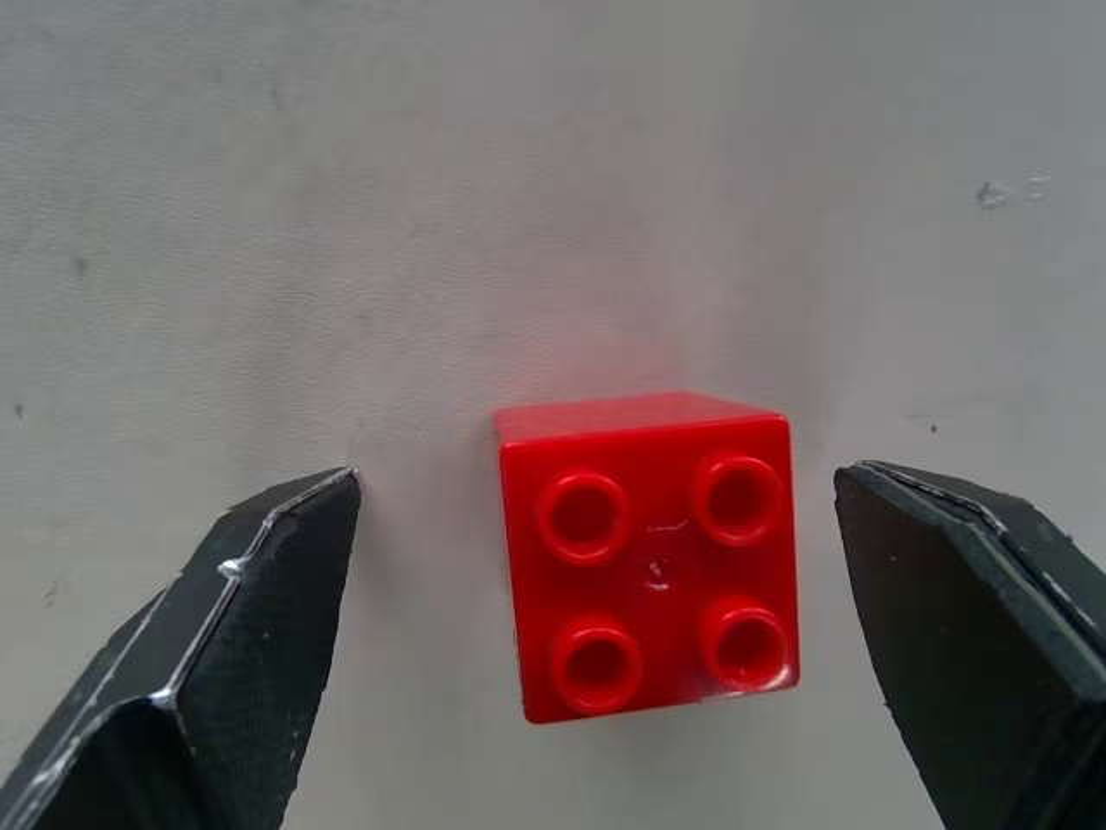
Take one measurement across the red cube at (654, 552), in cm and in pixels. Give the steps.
Actual size: about 3.6 cm
Edges: (510, 567), (793, 538)
Size in the image = sqrt((793 - 510)^2 + (567 - 538)^2) = 284 px
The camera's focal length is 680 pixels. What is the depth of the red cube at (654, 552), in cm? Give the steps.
Depth = focal length * actual size / size in the image = 680 * 3.6 / 284 = 8.6 cm
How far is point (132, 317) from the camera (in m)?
0.097
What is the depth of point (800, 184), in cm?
10.4
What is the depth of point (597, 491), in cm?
8.0
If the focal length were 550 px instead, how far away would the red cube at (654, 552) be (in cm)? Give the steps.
Depth = focal length * actual size / size in the image = 550 * 3.6 / 284 = 7.0 cm
